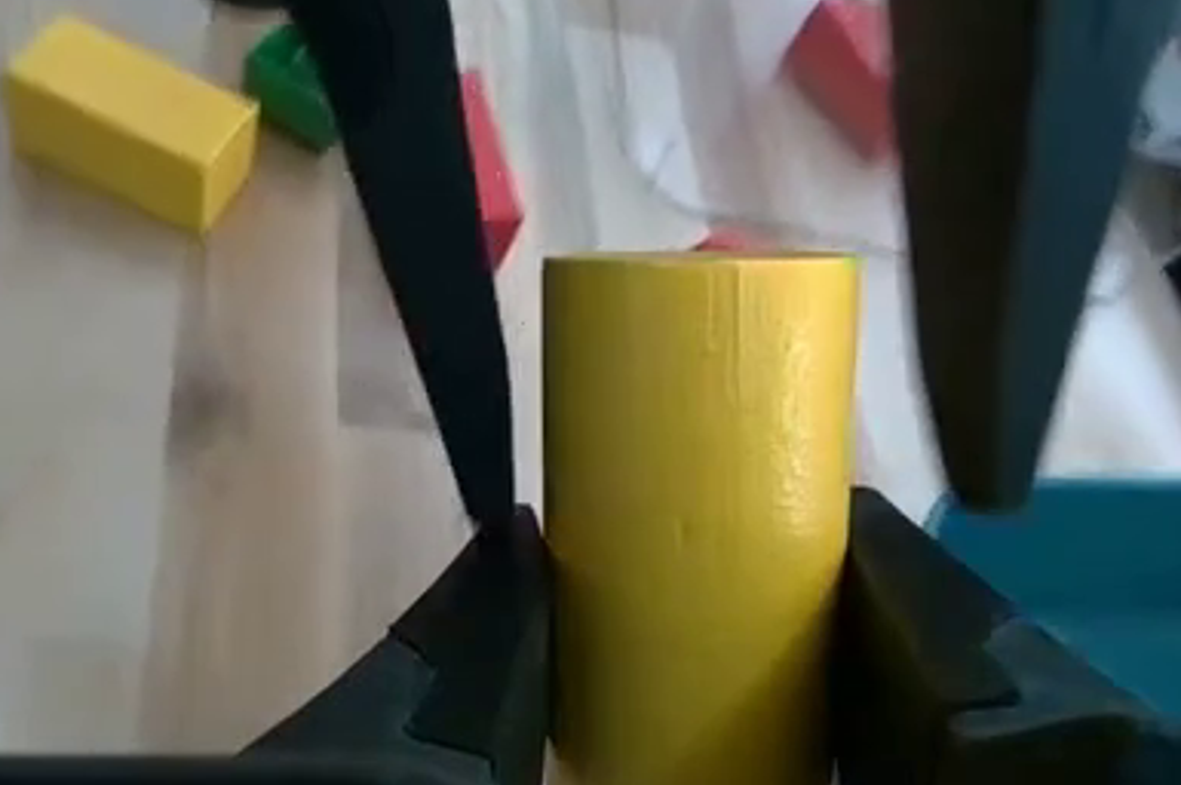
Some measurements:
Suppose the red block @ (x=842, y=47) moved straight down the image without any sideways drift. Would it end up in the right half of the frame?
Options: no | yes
yes
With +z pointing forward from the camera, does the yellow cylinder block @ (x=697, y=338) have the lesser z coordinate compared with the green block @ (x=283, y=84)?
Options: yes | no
yes
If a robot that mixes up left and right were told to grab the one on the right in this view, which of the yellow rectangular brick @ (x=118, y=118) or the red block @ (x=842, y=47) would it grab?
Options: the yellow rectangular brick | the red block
the yellow rectangular brick
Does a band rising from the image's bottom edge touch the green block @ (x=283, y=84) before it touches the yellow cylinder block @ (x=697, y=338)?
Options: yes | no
no
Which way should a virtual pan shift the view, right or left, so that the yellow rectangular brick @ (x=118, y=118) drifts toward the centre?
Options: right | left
left
